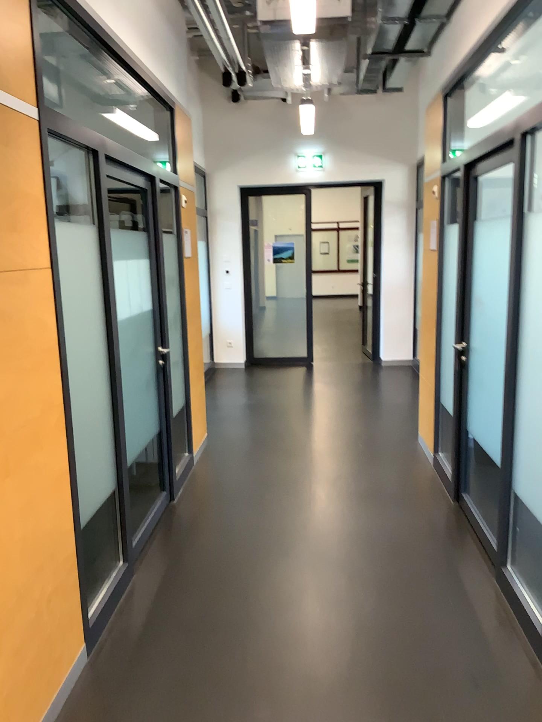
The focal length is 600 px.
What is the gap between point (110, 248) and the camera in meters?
3.18

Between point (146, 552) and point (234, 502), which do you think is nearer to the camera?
point (146, 552)

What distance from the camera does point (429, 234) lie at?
4.36m

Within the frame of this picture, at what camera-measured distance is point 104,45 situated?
293 cm

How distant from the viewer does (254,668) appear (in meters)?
2.35

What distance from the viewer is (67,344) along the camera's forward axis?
92.4 inches

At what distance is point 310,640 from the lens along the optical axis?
8.22 feet

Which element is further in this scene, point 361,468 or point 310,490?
point 361,468

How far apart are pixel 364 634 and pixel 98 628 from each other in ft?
3.70

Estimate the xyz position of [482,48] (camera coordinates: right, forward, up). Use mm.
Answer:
(1038, 2932, 1488)

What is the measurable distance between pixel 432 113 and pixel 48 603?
3.80 m

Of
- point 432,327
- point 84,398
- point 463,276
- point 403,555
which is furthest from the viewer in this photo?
point 432,327

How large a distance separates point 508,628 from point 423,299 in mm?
2612

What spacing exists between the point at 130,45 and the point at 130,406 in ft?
6.41

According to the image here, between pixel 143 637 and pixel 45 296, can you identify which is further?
pixel 143 637

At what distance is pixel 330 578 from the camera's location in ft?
9.73

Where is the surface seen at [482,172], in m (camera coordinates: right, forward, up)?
(1.07, 3.02, 0.91)

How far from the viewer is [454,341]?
3.67 m

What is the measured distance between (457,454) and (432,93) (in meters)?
2.44

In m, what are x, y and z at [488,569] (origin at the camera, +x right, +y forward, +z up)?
(1.08, 2.99, -1.08)

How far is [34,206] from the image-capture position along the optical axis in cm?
198

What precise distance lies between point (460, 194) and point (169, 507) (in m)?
2.62

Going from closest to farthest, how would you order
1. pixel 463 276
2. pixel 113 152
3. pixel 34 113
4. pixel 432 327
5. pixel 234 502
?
1. pixel 34 113
2. pixel 113 152
3. pixel 463 276
4. pixel 234 502
5. pixel 432 327
